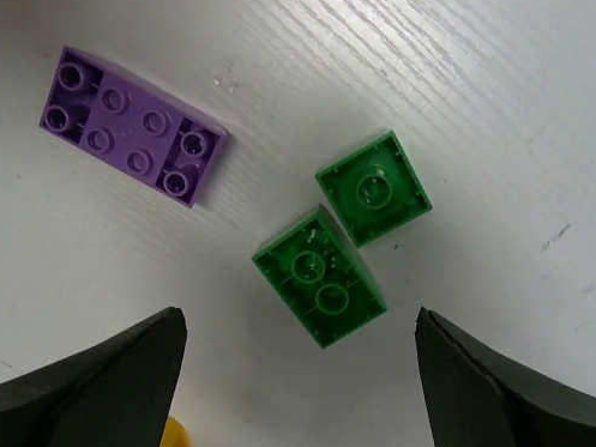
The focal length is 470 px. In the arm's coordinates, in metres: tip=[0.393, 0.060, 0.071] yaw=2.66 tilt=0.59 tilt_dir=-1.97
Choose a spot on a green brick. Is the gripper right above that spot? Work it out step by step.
Green brick: at (309, 265)
Going straight down, the gripper lands at: (308, 283)
Offset right in the image ≈ 0.001 m
Offset up in the image ≈ 0.007 m
Image right, in the arm's axes = (cos(yaw), sin(yaw)) = (cos(2.66), sin(2.66)) = (-0.886, 0.463)
Image up, in the arm's axes = (-sin(yaw), cos(yaw)) = (-0.463, -0.886)
Move = offset right · image right + offset up · image up = 0.001 · (-0.886, 0.463) + 0.007 · (-0.463, -0.886) = (-0.004, -0.006) m
Goal = tip + move = (0.393, 0.060) + (-0.004, -0.006) = (0.389, 0.054) m
Distance to move = √((-0.004)² + (-0.006)²) = 0.007 m
Lined up (within 0.02 m)? 0.007 < 0.02, so yes
